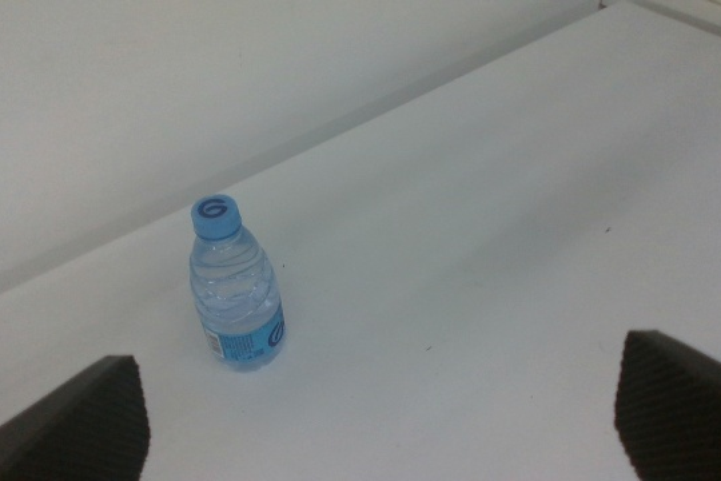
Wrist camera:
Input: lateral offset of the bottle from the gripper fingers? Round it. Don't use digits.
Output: left nine centimetres
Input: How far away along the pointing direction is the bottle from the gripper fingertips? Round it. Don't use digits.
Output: twenty-nine centimetres
